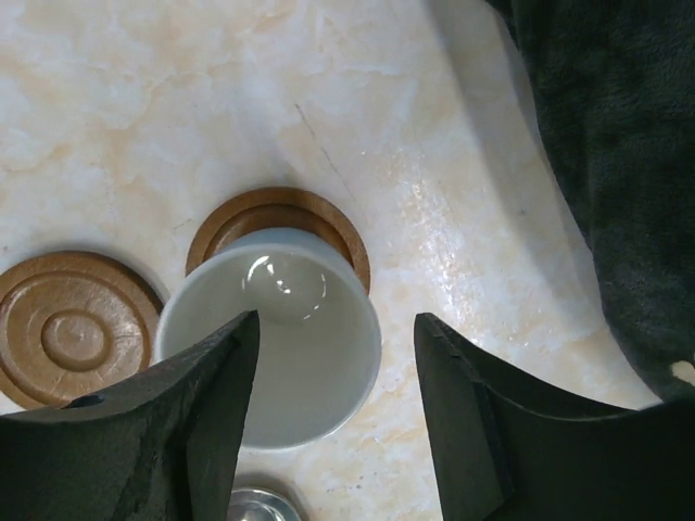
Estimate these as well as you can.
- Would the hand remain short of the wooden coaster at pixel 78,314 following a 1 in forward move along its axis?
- yes
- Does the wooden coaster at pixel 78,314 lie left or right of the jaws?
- left
